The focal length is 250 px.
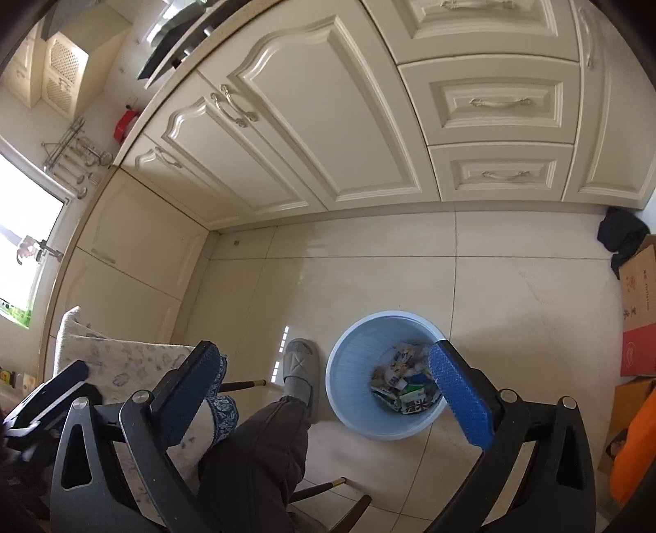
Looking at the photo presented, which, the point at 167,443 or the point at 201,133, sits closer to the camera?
the point at 167,443

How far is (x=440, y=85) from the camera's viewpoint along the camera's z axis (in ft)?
1.195

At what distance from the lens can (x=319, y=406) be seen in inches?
28.19

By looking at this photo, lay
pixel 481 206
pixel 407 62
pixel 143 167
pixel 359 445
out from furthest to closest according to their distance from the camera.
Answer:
pixel 143 167 > pixel 481 206 > pixel 359 445 > pixel 407 62

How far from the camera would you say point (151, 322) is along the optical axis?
1065mm

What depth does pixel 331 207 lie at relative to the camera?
0.908 m

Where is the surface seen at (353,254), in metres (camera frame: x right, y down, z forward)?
(0.112, -0.051, 0.881)

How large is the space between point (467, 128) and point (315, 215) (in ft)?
2.221

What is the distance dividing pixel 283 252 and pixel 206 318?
1.742 feet

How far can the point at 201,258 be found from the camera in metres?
1.320

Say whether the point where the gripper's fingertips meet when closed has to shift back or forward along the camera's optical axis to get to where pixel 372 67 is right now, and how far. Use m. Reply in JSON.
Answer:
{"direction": "forward", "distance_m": 0.246}

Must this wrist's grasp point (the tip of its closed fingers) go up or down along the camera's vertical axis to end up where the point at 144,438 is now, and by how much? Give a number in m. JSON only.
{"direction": "down", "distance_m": 0.019}

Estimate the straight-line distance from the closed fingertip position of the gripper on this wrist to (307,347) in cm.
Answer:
69.5

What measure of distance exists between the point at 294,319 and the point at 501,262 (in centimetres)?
71.6

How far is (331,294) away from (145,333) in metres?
0.974

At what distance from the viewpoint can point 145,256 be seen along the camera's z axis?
1037 millimetres

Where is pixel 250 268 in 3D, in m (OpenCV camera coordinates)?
(-0.328, -0.005, 1.133)

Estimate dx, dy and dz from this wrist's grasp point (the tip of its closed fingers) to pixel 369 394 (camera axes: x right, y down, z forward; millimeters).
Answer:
(116, 270, 433)

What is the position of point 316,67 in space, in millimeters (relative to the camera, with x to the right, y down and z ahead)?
(-10, -418, 402)

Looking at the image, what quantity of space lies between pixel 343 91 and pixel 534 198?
0.614m

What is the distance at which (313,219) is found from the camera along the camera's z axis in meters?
1.036

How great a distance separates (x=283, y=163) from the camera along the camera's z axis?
732 mm

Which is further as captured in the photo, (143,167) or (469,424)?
(143,167)

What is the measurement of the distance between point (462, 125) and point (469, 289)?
442mm

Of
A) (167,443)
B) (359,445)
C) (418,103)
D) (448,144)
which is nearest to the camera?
(167,443)

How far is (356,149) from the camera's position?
61.7 centimetres

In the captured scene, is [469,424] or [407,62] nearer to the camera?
[469,424]
